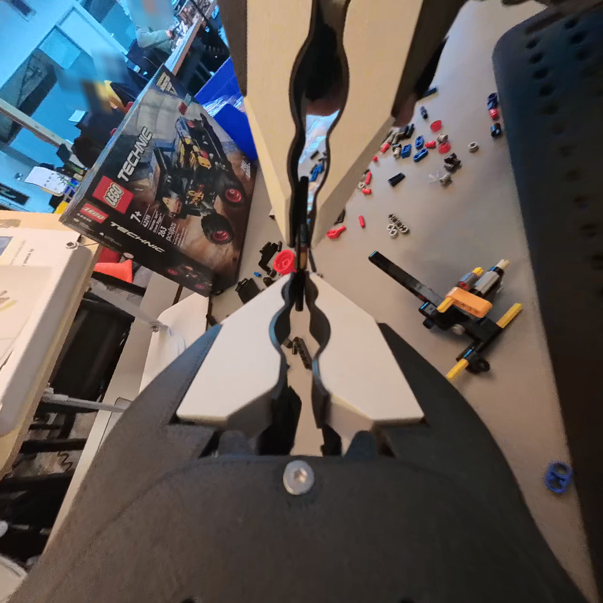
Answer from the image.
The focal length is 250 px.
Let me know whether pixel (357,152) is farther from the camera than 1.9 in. yes
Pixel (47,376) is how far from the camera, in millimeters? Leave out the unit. 256
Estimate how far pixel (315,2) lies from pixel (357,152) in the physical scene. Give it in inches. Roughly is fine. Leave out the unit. 2
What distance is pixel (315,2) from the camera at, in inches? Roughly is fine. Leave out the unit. 4
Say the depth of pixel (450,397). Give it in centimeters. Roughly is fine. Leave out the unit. 7
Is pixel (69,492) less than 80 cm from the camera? yes
